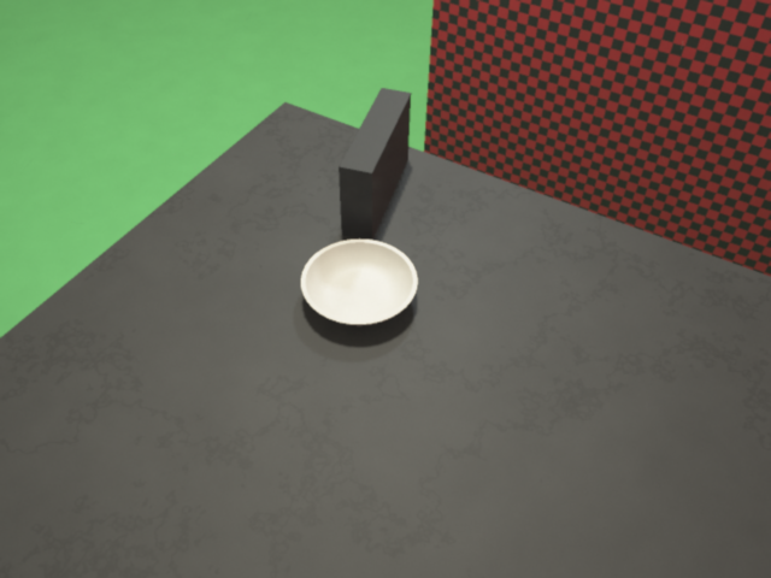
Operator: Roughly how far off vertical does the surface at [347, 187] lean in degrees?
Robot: 0
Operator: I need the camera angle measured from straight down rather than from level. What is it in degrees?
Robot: 43
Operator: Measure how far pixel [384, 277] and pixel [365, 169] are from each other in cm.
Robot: 8
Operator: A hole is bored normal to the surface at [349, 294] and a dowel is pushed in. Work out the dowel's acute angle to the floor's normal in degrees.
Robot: 0
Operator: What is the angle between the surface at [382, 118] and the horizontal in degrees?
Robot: 0
